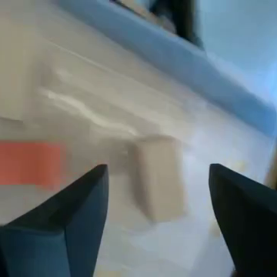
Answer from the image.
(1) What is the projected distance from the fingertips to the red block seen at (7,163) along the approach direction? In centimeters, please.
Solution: 5.6
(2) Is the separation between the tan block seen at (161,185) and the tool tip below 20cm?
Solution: Yep.
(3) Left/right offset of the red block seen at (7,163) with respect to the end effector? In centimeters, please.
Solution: left by 9.7
